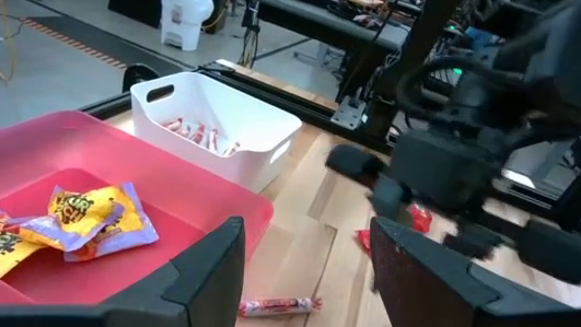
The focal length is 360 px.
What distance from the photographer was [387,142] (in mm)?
678

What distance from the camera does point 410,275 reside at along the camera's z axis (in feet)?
0.265

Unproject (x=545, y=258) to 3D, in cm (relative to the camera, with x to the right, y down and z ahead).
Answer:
(14.8, 5.6, 21.0)

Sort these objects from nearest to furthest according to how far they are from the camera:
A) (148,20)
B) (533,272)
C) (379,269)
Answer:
(379,269)
(533,272)
(148,20)

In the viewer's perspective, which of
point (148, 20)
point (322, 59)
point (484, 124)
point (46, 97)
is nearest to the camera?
point (484, 124)

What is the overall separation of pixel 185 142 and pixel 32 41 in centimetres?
325.9

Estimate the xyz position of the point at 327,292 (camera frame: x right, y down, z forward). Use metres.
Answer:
(0.037, 0.128, 0.351)

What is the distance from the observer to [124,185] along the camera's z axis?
36.7 cm

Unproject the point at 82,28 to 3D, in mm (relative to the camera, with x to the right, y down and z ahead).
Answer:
(-2009, -1300, 3339)

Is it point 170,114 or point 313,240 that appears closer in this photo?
point 313,240

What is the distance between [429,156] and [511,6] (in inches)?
4.61

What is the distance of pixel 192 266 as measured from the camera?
0.071 meters

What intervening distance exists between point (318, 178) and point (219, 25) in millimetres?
4090

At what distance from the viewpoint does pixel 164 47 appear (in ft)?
11.612

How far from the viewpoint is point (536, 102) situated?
0.656 feet

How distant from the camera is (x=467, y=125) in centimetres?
24.9

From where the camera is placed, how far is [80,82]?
2428 millimetres

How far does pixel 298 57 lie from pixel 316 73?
1.726 feet

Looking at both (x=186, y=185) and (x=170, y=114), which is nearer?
(x=186, y=185)

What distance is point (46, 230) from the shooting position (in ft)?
0.887

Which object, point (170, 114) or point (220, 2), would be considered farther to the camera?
point (220, 2)

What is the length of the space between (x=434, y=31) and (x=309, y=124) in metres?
0.267

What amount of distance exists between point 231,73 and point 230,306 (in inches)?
28.58
